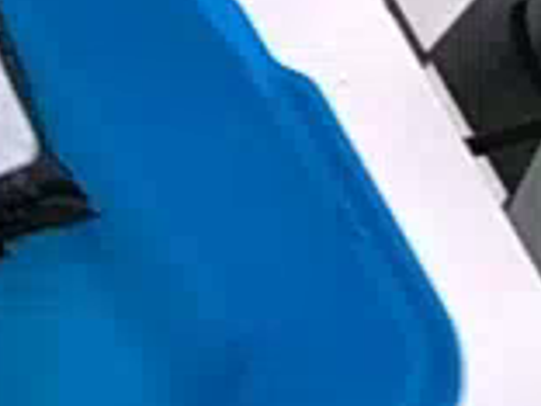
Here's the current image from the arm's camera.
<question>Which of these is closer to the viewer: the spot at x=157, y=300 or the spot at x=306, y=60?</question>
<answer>spot at x=157, y=300</answer>
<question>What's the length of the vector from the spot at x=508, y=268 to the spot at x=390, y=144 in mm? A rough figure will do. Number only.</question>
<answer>113</answer>
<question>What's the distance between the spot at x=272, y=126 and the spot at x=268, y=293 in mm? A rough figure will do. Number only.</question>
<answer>65</answer>
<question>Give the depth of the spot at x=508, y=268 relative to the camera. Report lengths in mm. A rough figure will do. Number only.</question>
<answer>435</answer>
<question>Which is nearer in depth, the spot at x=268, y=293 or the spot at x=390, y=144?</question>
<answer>spot at x=268, y=293</answer>
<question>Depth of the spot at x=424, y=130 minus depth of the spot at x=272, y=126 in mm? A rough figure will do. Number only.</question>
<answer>172</answer>
